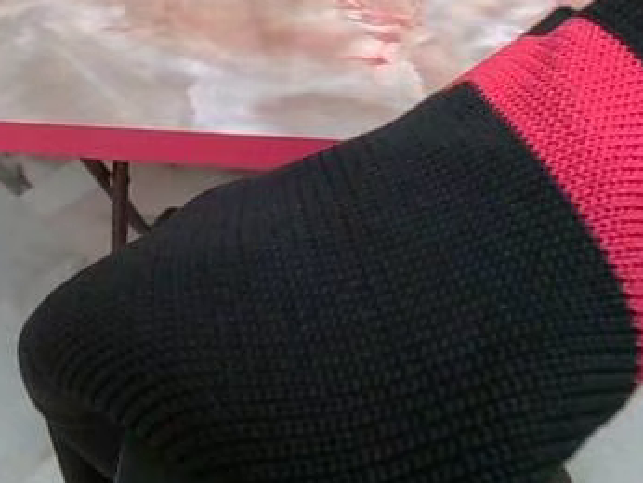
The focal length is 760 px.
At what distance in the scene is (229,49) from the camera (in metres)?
0.343

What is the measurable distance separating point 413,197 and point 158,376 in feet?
0.087

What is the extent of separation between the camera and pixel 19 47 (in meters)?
0.353

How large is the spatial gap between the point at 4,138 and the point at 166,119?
0.238 ft

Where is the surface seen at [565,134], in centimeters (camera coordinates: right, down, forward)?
(2.1, -0.9, 6.9)

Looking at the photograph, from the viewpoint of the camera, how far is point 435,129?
0.242 feet

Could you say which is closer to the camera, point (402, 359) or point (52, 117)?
point (402, 359)

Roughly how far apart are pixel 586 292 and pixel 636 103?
1.8 centimetres

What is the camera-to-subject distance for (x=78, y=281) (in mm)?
73

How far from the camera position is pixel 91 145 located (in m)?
0.305

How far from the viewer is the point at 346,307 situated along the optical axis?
6.1 centimetres

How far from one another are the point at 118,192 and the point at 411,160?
0.843 m

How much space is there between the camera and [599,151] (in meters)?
0.068

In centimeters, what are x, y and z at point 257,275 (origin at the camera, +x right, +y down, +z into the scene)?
(-0.6, 0.3, 6.4)

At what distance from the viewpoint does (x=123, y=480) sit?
0.065 metres

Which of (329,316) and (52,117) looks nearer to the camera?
(329,316)

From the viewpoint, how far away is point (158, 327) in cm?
6.3

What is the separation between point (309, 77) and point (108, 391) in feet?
0.891

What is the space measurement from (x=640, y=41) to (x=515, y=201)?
2.1 centimetres

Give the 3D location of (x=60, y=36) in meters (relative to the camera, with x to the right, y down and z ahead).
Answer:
(-0.129, -0.101, 0.360)
